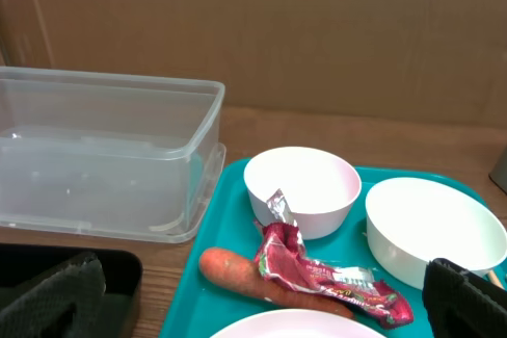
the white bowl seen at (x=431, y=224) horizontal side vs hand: right
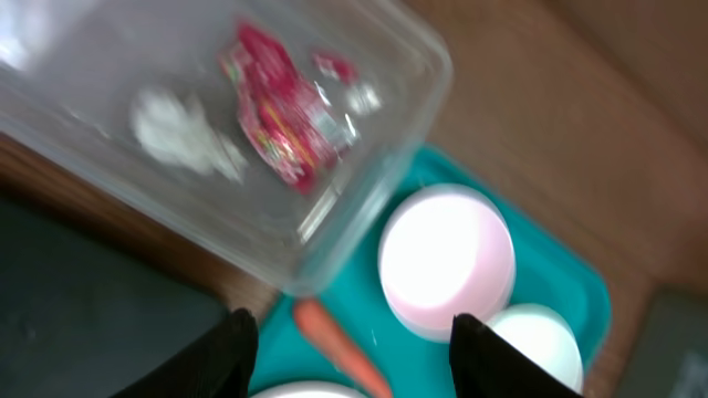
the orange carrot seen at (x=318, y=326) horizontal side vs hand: left
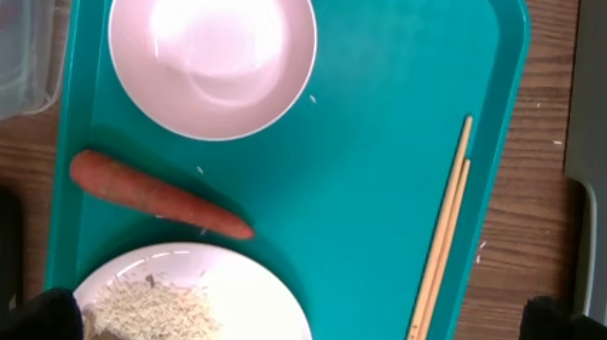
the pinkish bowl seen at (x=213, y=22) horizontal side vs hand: left
